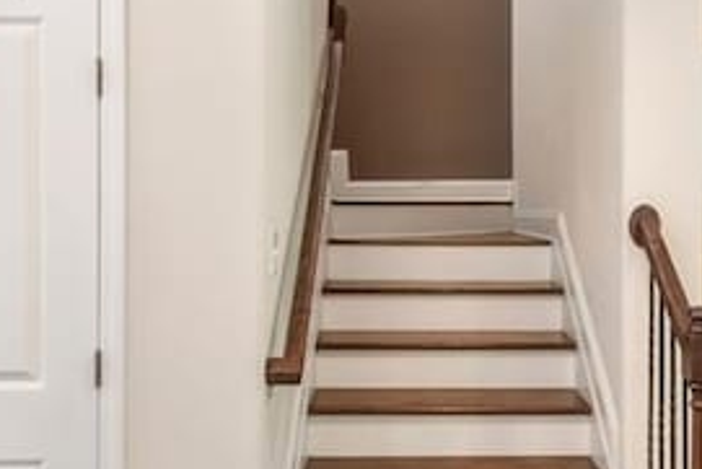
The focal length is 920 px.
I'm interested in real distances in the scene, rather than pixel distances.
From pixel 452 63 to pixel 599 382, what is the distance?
2877mm

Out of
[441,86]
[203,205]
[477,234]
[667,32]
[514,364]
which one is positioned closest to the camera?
[203,205]

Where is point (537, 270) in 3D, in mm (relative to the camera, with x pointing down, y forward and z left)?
(151, 3783, -779)

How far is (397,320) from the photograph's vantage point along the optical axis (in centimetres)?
356

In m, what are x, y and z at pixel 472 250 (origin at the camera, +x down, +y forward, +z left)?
(0.06, 3.76, -0.50)

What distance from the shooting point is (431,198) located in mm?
5178

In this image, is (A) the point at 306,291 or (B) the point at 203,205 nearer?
(B) the point at 203,205

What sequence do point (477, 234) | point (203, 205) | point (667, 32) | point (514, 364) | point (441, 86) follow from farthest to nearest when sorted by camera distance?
point (441, 86), point (477, 234), point (514, 364), point (667, 32), point (203, 205)

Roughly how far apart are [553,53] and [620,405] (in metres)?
1.80

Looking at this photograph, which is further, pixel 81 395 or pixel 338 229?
pixel 338 229

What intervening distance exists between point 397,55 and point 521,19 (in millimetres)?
937

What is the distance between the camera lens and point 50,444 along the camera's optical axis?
234cm

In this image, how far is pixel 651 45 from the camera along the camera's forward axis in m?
2.79

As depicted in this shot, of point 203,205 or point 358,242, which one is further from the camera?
point 358,242

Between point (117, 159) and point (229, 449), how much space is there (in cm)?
77

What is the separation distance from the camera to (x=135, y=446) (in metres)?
2.34

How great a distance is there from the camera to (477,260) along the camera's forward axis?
3764mm

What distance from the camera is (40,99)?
7.68 feet

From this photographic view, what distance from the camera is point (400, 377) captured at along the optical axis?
3.32 metres

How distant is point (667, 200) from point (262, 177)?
4.22 feet

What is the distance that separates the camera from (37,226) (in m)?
2.35

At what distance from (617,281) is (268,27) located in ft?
4.37

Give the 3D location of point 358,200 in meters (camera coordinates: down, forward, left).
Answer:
(-0.18, 5.03, -0.05)
